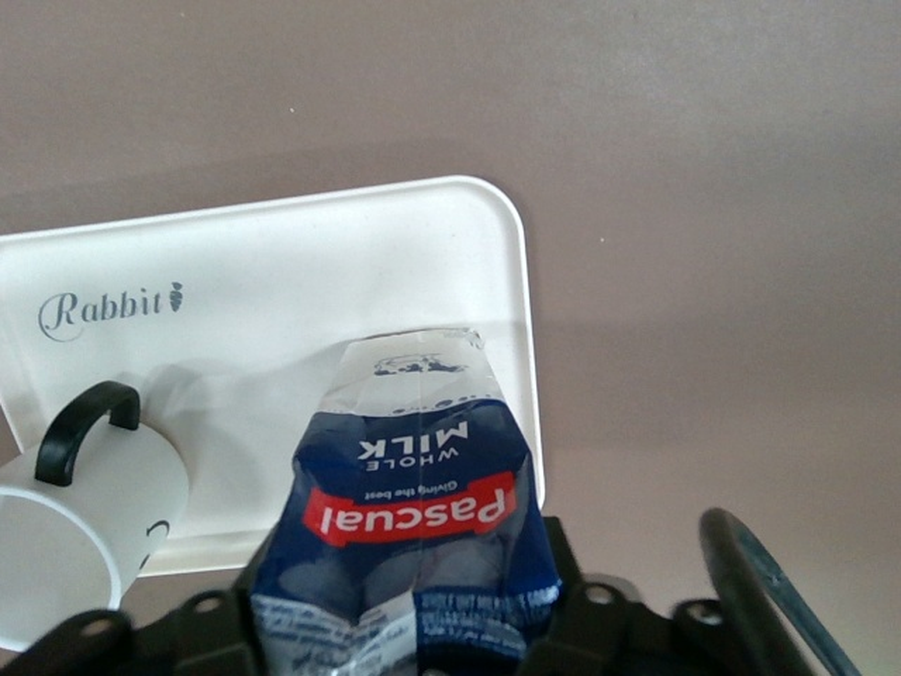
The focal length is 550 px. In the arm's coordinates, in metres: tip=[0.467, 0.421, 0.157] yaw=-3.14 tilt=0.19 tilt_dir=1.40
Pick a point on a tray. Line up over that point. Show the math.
Tray: pixel (223, 310)
Where the gripper would land: (441, 360)
Gap right in the picture ~ -0.121 m
Gap up in the picture ~ 0.031 m
Picture right, in the arm's axes = (cos(yaw), sin(yaw)) = (cos(-3.14), sin(-3.14)) = (-1.000, -0.002)
Picture up, in the arm's axes = (-sin(yaw), cos(yaw)) = (0.002, -1.000)
Move = gap right * picture right + gap up * picture up = -0.121 * (-1.000, -0.002) + 0.031 * (0.002, -1.000) = (0.121, -0.031) m
Target = tip + move = (0.467, 0.421) + (0.121, -0.031) = (0.588, 0.390) m
Distance to move = sqrt(0.121**2 + (-0.031)**2) = 0.125 m
Already lined up (within 0.02 m)? 0.125 >= 0.02, so no
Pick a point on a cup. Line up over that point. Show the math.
Cup: pixel (79, 535)
Where the gripper would land: (441, 360)
Gap right in the picture ~ -0.164 m
Gap up in the picture ~ -0.054 m
Picture right, in the arm's axes = (cos(yaw), sin(yaw)) = (cos(-3.14), sin(-3.14)) = (-1.000, -0.002)
Picture up, in the arm's axes = (-sin(yaw), cos(yaw)) = (0.002, -1.000)
Move = gap right * picture right + gap up * picture up = -0.164 * (-1.000, -0.002) + (-0.054) * (0.002, -1.000) = (0.164, 0.054) m
Target = tip + move = (0.467, 0.421) + (0.164, 0.054) = (0.631, 0.475) m
Distance to move = sqrt(0.164**2 + 0.054**2) = 0.173 m
Already lined up (within 0.02 m)? 0.173 >= 0.02, so no
